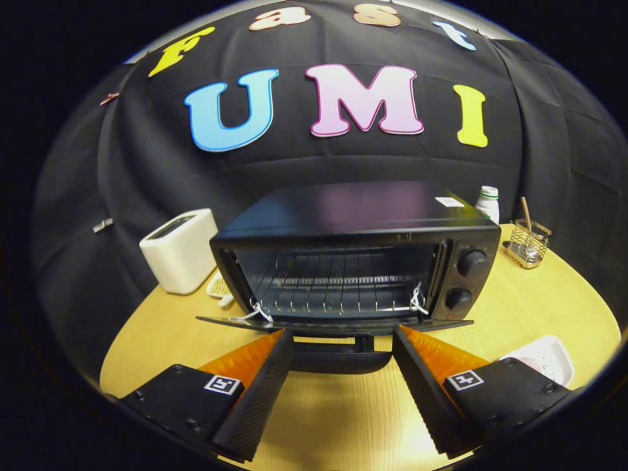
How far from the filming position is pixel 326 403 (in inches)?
7.17

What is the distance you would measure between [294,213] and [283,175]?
1.323 ft

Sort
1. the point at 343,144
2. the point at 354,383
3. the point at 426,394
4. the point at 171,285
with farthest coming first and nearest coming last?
the point at 343,144, the point at 171,285, the point at 354,383, the point at 426,394

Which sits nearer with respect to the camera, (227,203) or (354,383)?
(354,383)

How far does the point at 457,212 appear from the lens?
0.685ft

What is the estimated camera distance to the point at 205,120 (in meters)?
0.534

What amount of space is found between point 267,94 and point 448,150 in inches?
24.64

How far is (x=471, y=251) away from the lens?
0.620 ft

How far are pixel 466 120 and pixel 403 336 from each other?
2.723ft

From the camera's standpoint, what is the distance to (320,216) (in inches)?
9.33

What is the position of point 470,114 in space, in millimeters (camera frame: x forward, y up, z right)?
(497, 526, 537)

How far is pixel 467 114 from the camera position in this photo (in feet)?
1.640

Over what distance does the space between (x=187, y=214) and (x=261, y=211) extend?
370 mm

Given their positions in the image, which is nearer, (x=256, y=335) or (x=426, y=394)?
(x=426, y=394)

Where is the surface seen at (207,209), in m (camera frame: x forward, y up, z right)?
(0.515, 0.079, -0.285)

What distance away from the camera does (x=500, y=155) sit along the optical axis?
21.78 inches

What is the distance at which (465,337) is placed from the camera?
8.99 inches

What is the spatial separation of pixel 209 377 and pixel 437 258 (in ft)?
0.767

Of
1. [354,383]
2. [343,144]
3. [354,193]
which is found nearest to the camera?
[354,383]

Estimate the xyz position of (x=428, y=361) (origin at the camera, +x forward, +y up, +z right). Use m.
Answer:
(0.082, -0.076, 0.057)

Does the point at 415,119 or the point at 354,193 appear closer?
the point at 354,193

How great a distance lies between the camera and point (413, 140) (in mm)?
562

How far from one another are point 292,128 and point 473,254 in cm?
58.9
